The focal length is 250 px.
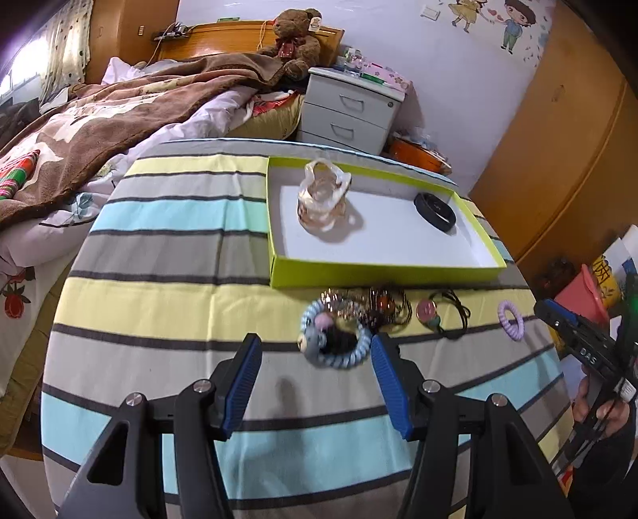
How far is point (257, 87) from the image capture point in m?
0.728

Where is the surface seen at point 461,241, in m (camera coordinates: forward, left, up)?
(0.290, -0.198, 0.045)

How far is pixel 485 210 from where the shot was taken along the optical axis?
0.973m

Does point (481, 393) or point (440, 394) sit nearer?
point (440, 394)

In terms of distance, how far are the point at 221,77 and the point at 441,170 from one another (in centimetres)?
110.3

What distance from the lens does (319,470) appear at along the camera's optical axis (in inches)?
4.39

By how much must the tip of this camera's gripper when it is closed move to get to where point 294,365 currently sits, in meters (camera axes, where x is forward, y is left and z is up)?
(0.020, 0.013, -0.024)

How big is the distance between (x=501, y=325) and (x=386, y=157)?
1083 millimetres

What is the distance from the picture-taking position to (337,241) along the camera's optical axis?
0.739ft

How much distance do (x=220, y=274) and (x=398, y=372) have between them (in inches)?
5.68

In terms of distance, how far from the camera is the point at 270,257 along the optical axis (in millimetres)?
189

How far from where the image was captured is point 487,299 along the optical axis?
0.775 ft

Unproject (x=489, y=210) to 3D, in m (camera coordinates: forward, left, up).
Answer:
(0.937, -0.840, 0.309)

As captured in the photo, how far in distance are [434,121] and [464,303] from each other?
132.7cm

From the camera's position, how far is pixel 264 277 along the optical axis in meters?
0.185

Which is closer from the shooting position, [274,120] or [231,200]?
[231,200]

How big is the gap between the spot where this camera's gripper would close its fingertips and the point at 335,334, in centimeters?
2.4

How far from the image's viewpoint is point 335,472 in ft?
0.367

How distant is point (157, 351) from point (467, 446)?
0.790ft

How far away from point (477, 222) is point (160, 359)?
376 millimetres

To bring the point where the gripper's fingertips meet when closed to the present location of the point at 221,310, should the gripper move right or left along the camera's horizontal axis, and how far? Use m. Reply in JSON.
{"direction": "left", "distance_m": 0.065}

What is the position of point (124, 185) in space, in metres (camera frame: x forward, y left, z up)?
(0.214, 0.230, 0.108)

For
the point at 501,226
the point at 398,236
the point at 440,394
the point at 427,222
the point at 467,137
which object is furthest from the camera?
the point at 467,137

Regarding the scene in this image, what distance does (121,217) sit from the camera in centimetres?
18.5

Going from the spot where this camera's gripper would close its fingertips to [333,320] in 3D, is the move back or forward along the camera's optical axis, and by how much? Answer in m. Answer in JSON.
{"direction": "forward", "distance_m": 0.031}

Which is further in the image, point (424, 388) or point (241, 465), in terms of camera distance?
point (241, 465)

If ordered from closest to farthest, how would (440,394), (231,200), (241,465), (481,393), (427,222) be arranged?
(440,394)
(241,465)
(481,393)
(231,200)
(427,222)
